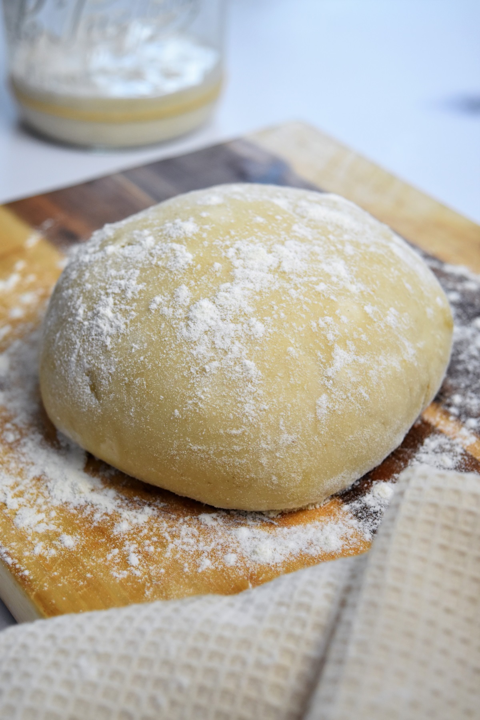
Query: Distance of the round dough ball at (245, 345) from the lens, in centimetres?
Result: 45.1 centimetres from the camera.
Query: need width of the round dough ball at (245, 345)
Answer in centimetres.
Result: 17.5 centimetres, roughly.
